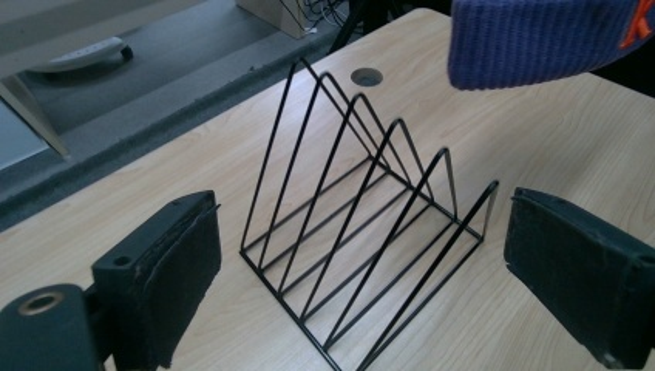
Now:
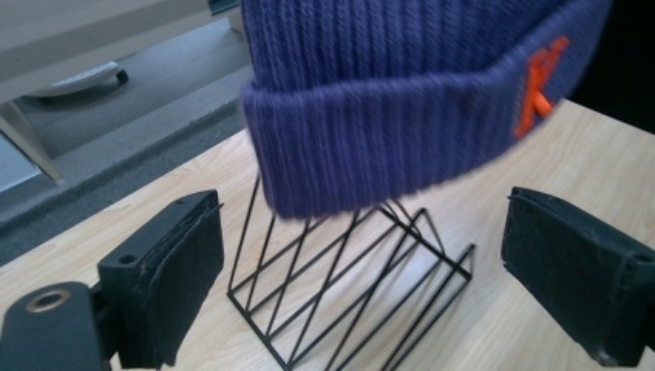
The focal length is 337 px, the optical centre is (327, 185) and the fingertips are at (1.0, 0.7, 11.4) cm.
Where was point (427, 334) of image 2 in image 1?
[437, 293]
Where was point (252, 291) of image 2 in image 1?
[264, 250]
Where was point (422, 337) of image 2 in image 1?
[433, 295]
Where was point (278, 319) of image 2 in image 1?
[291, 276]
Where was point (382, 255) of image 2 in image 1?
[392, 219]
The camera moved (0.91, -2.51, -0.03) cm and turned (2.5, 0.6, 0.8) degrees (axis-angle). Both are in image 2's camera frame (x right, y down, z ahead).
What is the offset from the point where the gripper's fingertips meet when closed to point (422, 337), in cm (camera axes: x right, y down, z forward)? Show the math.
In image 1: (433, 295)
Lens distortion: small
With the camera's turn undone = (433, 295) rotated by (-2.5, -0.6, -0.8) degrees = (432, 310)
Parallax in y = 310 - 337 = -27 px
Pixels from centre = 310 - 185 = 125 px
Depth = (focal length * move down - pixels from centre * move ahead) / parallax = (337 * (-2.51) - 125 * (-0.03)) / (-27) = (-845.87 - (-3.75)) / (-27) = -842.12 / (-27) = 31.2 cm
Right of the camera = (x - centre x) * depth / focal length = (422 - 327) * 31.2 / 337 = 8.8 cm
Down from the camera = (y - centre y) * depth / focal length = (337 - 185) * 31.2 / 337 = 14.1 cm
Offset = (right, down, depth) - fingertips = (8.8, 14.1, 31.2) - (1.0, 0.7, 11.4) = (7.8, 13.4, 19.8) cm
Would closing now pinch that exact spot? no
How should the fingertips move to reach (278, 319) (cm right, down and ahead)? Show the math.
In image 1: (291, 276)
Lens distortion: small
With the camera's turn undone = (291, 276) rotated by (-2.5, -0.6, -0.8) degrees = (288, 293)
Parallax in y = 293 - 319 = -26 px
Pixels from centre = 293 - 185 = 108 px
Depth = (focal length * move down - pixels from centre * move ahead) / parallax = (337 * (-2.51) - 108 * (-0.03)) / (-26) = (-845.87 - (-3.24)) / (-26) = -842.63 / (-26) = 32.4 cm
Right of the camera = (x - centre x) * depth / focal length = (278 - 327) * 32.4 / 337 = -4.7 cm
Down from the camera = (y - centre y) * depth / focal length = (319 - 185) * 32.4 / 337 = 12.9 cm
Offset = (right, down, depth) - fingertips = (-4.7, 12.9, 32.4) - (1.0, 0.7, 11.4) = (-5.7, 12.2, 21.0) cm
Would closing now pinch that exact spot? no
